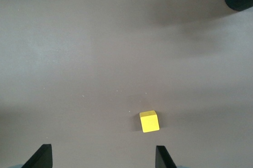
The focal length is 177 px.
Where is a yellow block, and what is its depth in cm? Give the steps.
Pixel: (149, 121)
Endpoints: (148, 111), (151, 131)
Size in pixels = √((151 − 148)² + (131 − 111)²) = 20 px
Physical size ≈ 6.2 cm
Distance = focal length × physical size / size in pixels = 177 × 6.2 / 20 = 54.9 cm
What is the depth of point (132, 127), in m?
0.578
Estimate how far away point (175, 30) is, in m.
0.526
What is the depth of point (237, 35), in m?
0.518
